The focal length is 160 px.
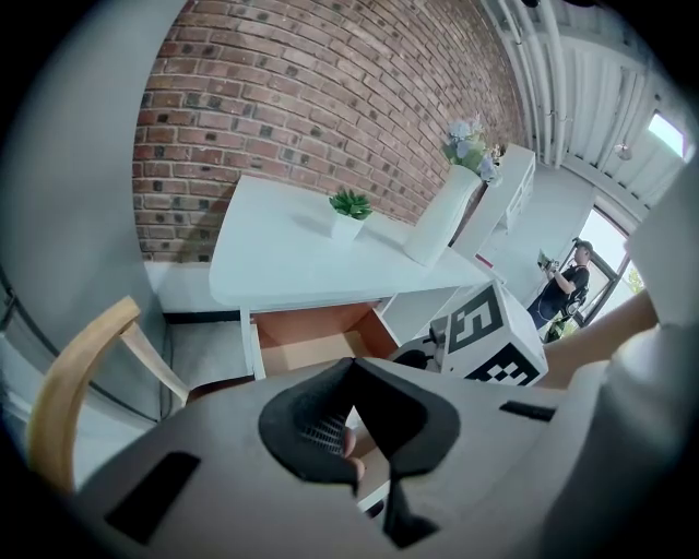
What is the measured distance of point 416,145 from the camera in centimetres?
71.9

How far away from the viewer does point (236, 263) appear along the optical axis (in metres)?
0.140

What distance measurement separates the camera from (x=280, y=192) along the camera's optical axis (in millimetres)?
432

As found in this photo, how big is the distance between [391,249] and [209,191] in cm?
66.6

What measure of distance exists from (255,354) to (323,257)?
7.10 inches

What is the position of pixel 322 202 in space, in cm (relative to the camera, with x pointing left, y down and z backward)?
(9.7, -25.5, -52.5)

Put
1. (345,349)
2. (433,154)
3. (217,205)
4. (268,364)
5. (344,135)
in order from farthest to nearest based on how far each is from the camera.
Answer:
(433,154) → (344,135) → (217,205) → (345,349) → (268,364)

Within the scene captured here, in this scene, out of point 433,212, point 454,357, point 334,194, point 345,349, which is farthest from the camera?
point 334,194

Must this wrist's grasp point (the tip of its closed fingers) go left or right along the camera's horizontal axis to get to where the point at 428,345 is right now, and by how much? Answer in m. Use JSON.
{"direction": "right", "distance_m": 0.085}

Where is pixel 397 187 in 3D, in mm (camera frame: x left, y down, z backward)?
(-258, -515, -851)

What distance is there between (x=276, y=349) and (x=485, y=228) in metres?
1.815

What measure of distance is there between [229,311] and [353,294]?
90.7cm

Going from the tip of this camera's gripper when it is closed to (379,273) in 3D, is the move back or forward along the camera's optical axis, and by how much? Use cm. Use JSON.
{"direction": "forward", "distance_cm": 13.8}

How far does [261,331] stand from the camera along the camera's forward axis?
0.896 ft

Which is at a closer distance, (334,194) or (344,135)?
(344,135)

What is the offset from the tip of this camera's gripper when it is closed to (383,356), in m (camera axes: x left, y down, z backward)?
(-0.075, 0.148, -0.284)

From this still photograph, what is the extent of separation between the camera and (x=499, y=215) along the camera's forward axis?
1.154 m

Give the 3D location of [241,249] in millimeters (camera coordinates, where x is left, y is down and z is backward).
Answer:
(119, -31, -160)

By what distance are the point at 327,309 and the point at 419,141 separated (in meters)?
0.987

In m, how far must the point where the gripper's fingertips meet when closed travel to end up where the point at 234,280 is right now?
0.120

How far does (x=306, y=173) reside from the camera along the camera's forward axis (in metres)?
0.597

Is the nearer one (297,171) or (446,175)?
(297,171)

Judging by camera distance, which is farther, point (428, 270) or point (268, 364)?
point (428, 270)

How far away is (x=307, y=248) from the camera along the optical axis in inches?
8.68

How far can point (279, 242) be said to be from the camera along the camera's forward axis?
0.201m

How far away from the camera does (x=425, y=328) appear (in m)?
0.902

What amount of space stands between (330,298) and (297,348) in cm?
25.2
